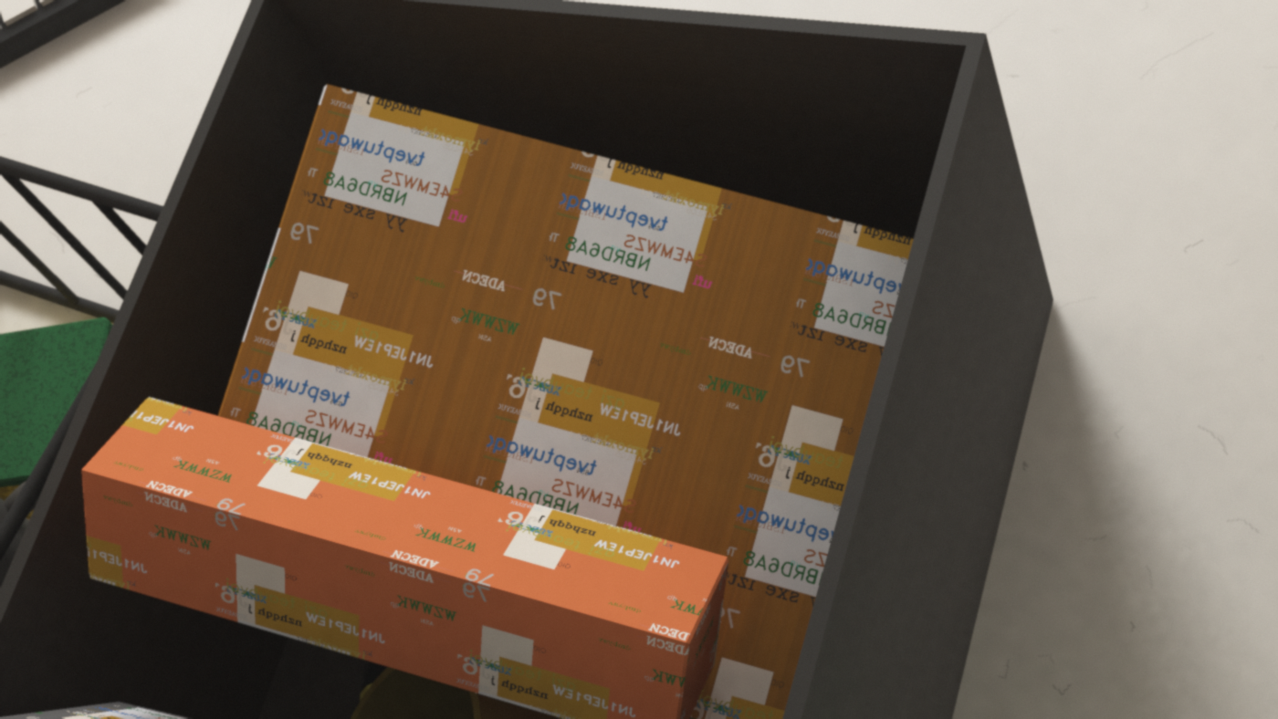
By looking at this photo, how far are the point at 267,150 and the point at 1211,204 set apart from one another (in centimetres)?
34.6

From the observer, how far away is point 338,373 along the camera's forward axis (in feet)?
2.289

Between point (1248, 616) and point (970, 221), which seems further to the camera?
point (1248, 616)

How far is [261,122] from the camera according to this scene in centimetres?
78.9

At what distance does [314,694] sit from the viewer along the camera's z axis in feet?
2.754

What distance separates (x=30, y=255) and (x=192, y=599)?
0.975 feet

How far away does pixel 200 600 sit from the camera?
67.1 cm

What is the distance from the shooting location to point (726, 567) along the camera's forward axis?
64.7cm

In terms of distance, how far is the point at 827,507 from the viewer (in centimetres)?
68.2

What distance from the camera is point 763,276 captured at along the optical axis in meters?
0.697

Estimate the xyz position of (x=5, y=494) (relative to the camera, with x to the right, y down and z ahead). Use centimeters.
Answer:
(-25.2, 5.4, 89.4)

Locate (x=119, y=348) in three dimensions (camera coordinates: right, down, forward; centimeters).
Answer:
(-16.9, -0.4, 72.9)

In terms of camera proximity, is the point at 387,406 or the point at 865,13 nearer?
the point at 387,406

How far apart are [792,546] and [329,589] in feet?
0.458

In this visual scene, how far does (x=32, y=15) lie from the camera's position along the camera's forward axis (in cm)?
103.2

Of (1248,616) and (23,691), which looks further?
(1248,616)

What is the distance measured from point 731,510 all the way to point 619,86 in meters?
0.170
